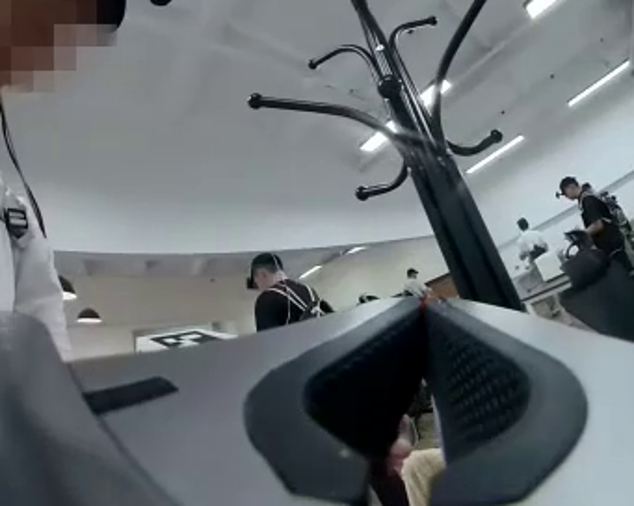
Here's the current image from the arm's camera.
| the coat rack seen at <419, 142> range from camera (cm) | 30.3 |
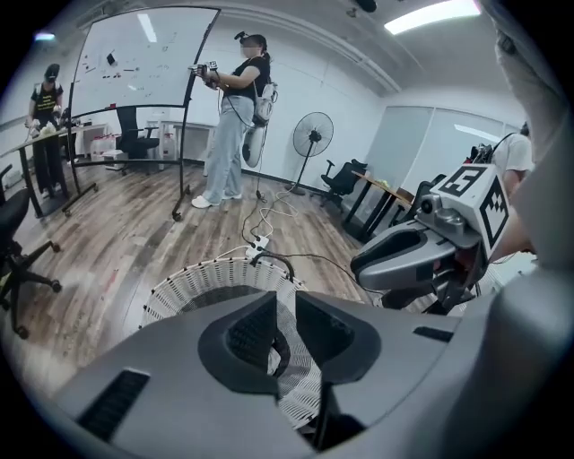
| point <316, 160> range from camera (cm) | 268.8 |
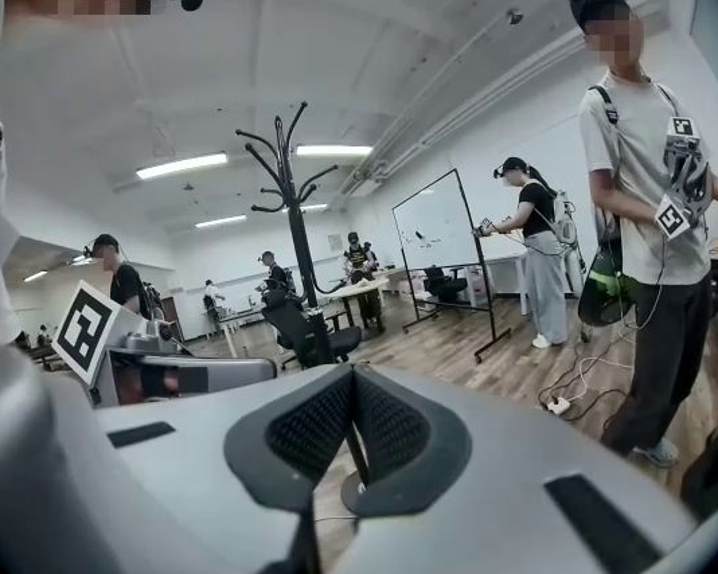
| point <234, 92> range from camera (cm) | 177.5 |
